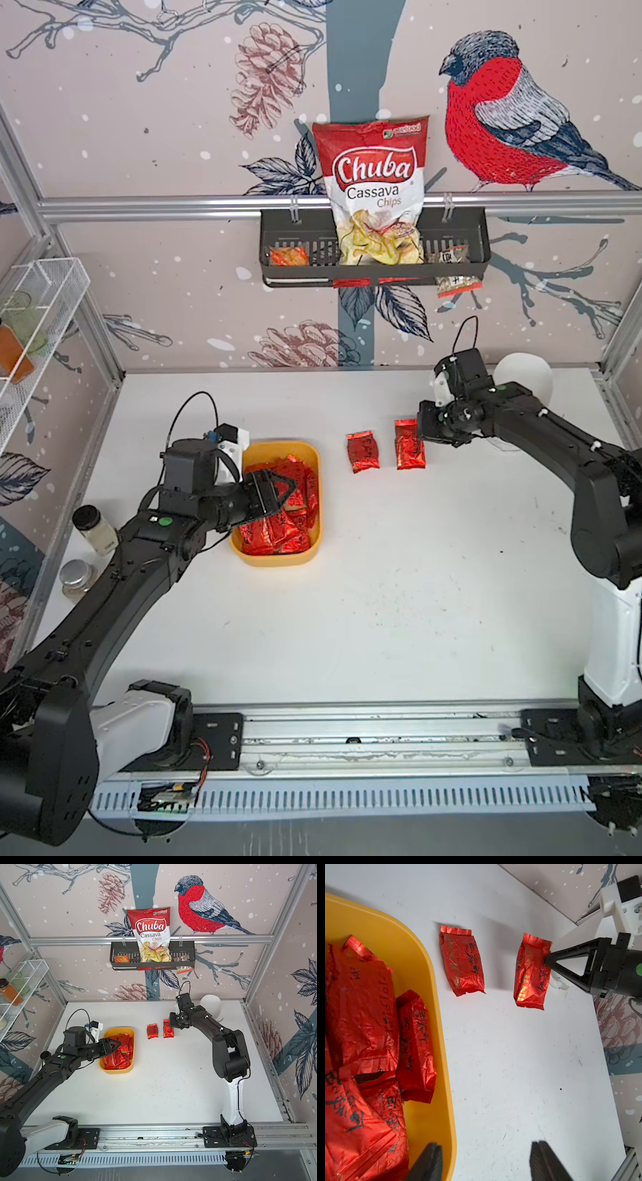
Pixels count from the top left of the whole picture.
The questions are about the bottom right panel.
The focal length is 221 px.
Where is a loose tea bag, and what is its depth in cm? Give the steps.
Position in the image: (462, 964)
Endpoints: (455, 928), (468, 993)
Span in pixels = √((468 − 455)² + (993 − 928)²) = 66 px
Actual span ≈ 9.5 cm
Depth = focal length × actual span / span in pixels = 221 × 9.5 / 66 = 31.8 cm
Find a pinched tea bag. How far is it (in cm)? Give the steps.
Position in the image: (531, 976)
Endpoints: (515, 969), (550, 973)
Span in pixels = √((550 − 515)² + (973 − 969)²) = 35 px
Actual span ≈ 5.6 cm
Depth = focal length × actual span / span in pixels = 221 × 5.6 / 35 = 35.4 cm
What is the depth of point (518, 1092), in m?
0.375
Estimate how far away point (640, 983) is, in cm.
27.3
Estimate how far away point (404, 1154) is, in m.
0.208
